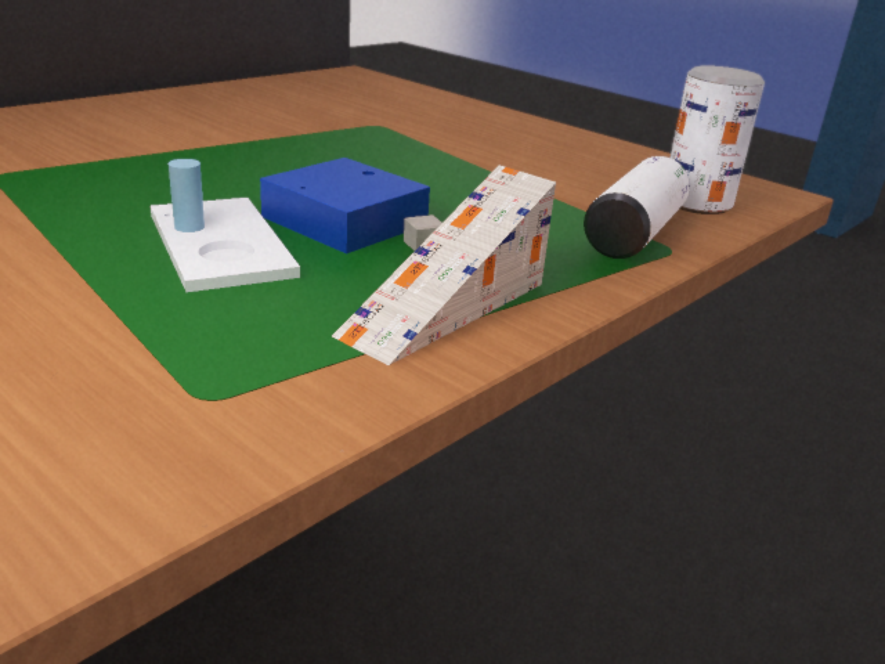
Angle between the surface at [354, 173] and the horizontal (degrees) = 0
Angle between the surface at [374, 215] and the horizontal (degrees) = 90
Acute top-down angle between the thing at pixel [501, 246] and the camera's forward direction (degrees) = 37
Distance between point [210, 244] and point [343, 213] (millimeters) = 99
